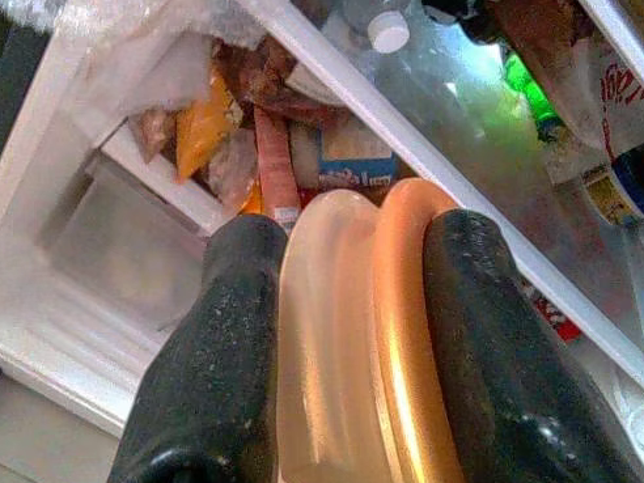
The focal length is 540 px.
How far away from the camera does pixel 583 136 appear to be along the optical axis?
21.39 inches

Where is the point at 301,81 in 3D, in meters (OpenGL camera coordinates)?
(-0.016, 0.132, -0.434)

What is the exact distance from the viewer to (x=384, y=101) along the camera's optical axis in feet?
1.359

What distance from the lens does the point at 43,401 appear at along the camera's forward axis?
2.304 ft

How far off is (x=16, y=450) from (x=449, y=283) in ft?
2.470

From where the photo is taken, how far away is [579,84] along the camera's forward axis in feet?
1.760

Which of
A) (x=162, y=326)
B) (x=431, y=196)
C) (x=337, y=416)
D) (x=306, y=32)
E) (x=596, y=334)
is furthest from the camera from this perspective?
(x=162, y=326)

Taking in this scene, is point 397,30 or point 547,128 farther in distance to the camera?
point 547,128

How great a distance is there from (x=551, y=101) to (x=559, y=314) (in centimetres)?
21.9

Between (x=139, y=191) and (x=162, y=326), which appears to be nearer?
(x=139, y=191)

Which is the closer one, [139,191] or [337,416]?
[337,416]

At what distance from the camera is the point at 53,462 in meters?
0.683

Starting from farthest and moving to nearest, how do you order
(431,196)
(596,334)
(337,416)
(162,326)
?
(162,326), (596,334), (431,196), (337,416)

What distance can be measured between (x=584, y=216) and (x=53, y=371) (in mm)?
679

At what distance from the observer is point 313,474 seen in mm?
75

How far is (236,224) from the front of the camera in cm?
9.8

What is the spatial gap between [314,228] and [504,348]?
43 mm

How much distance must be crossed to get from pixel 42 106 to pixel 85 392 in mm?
462

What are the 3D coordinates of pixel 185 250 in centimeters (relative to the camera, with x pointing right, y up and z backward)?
(-15.5, -1.0, -60.3)

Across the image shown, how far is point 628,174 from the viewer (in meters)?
0.633

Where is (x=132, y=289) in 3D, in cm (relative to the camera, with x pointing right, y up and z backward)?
(-24.7, -6.3, -69.3)

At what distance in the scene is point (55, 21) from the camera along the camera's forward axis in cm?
25.4

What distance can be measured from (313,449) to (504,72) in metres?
0.664
